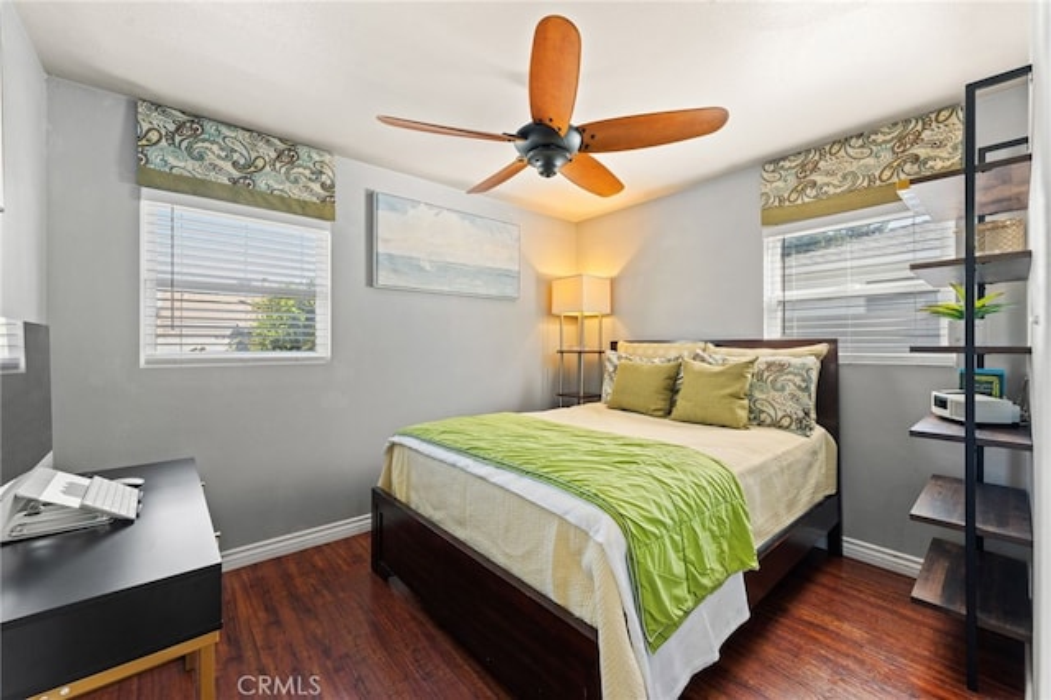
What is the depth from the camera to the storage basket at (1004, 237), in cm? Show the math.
Edges: (976, 235), (1025, 235)
Actual size parallel to the image plane: about 19.1 cm
Size in the image = 1025 - 976 = 49 px
Focal length: about 450 px
Depth = focal length * actual size / size in the image = 450 * 19.1 / 49 = 175.4 cm
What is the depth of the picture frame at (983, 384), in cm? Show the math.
Edges: (958, 381), (1005, 383)
Actual size parallel to the image plane: about 20.7 cm
Size in the image = sqrt((1005 - 958)^2 + (383 - 381)^2) = 47 px
Depth = focal length * actual size / size in the image = 450 * 20.7 / 47 = 198.2 cm
